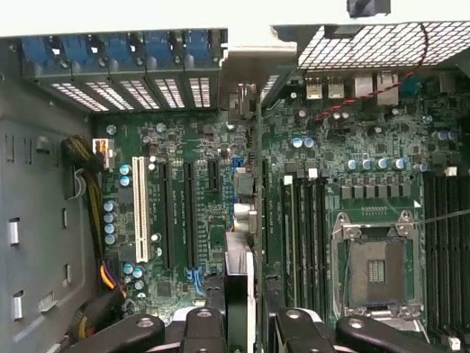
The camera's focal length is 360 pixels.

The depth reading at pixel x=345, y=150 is 307 millimeters.
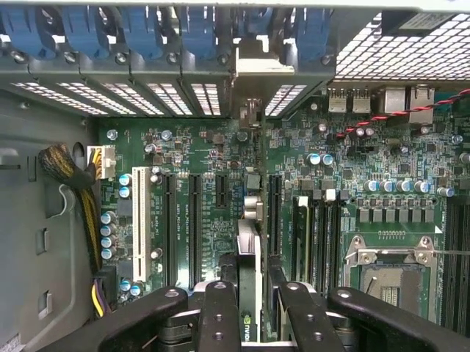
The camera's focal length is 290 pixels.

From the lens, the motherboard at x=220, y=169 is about 226 millimeters away.
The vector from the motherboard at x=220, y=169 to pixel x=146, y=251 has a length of 83 millimeters.
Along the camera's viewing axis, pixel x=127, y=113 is 206 millimeters out.
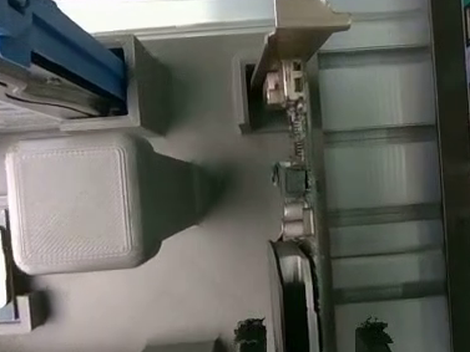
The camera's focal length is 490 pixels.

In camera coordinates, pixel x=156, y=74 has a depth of 230 millimeters.
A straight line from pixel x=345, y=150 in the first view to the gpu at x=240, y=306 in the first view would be 210 millimeters long.
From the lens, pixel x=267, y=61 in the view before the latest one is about 116 millimeters away.
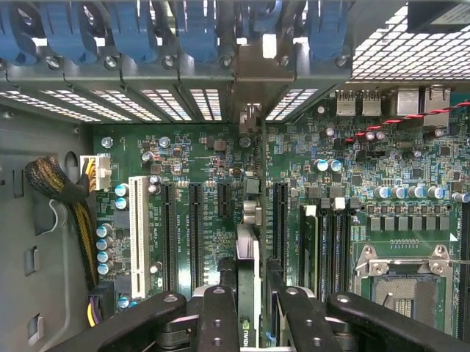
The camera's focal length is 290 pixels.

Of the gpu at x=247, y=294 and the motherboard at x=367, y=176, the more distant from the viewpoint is the motherboard.
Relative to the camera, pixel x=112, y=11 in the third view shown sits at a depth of 255 millimeters.
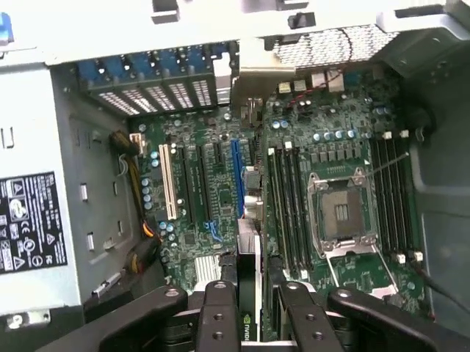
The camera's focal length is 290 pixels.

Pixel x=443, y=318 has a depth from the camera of 323 millimeters.
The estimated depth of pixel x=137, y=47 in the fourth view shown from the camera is 92 millimeters.
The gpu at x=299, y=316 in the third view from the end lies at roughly 163 millimeters from the camera.
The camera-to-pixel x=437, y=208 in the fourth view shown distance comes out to 215 millimeters.
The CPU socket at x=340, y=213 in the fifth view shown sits 343 millimeters from the camera.
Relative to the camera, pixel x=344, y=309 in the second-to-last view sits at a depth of 94 millimeters.
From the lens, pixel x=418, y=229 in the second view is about 230 millimeters away.
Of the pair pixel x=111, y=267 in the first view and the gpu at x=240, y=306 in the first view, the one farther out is pixel x=111, y=267 in the first view.
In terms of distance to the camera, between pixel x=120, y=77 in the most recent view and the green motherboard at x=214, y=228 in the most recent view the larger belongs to the green motherboard at x=214, y=228 in the most recent view.
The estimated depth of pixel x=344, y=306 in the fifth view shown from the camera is 95 millimeters.
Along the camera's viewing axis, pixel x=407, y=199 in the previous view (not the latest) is 216 millimeters out.
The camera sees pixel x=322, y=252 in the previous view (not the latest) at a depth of 214 millimeters.
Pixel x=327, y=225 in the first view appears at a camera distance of 305 millimeters.
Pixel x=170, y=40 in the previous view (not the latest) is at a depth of 99 millimeters.
